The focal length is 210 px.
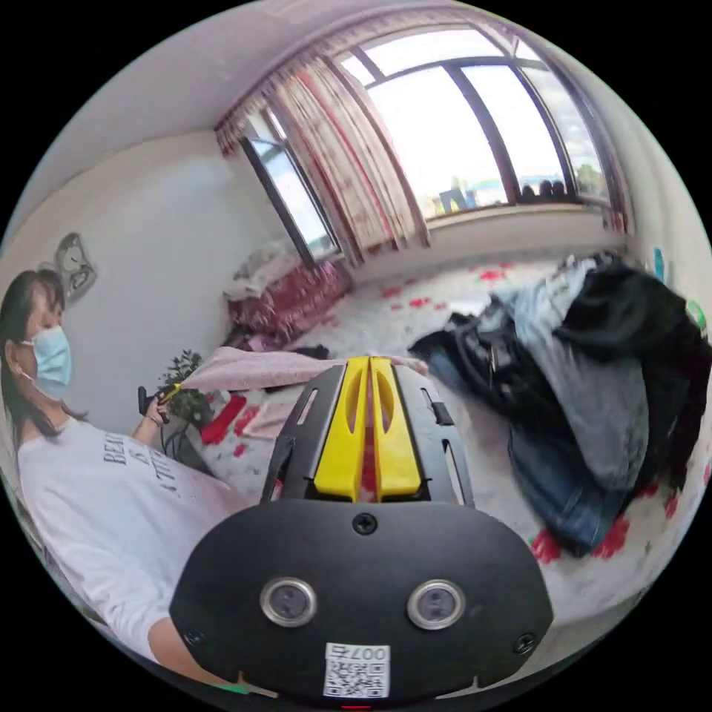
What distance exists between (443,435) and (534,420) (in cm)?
44.4

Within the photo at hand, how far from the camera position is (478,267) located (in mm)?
1242

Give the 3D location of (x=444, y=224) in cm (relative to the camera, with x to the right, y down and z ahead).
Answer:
(62.1, -100.9, 123.8)

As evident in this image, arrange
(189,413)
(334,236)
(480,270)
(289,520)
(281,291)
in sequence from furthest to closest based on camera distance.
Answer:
(334,236)
(281,291)
(480,270)
(189,413)
(289,520)

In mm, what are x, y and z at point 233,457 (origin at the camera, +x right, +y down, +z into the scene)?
(-538, 399, 760)

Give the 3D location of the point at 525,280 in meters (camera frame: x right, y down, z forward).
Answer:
(0.929, -0.465, 0.888)

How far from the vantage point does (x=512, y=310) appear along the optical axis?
49.9 cm

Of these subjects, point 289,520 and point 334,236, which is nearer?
point 289,520

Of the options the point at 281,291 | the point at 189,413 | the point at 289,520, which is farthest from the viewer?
the point at 281,291

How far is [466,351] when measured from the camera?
0.553 m

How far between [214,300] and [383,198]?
1529mm

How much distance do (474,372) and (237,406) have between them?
3.754 ft

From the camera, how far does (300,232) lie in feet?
4.666

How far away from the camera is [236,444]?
0.822 meters

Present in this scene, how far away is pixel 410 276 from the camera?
5.084ft

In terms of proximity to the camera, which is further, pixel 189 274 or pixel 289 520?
pixel 189 274

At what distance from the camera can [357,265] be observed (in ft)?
5.645

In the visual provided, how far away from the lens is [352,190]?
1.295m

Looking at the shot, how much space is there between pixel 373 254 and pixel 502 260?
40.12 inches

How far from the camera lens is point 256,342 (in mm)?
1376

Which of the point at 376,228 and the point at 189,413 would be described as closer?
the point at 189,413

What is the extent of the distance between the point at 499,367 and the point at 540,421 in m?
0.158

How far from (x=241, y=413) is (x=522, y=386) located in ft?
3.927
